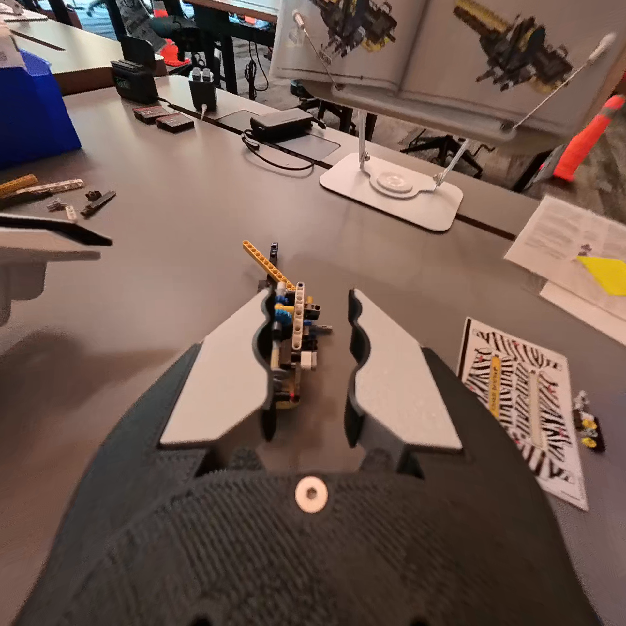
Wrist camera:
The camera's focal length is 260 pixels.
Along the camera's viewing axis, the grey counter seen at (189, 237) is 33 centimeters out.
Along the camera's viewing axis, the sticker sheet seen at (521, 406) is 24 centimeters out.
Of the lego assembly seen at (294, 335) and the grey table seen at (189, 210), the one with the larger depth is the grey table.
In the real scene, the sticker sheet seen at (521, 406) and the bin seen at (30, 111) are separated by 69 centimeters, point to point.
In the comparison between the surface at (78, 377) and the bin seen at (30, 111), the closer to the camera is the surface at (78, 377).
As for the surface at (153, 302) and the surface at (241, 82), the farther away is the surface at (241, 82).
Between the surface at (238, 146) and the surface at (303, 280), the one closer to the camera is the surface at (303, 280).
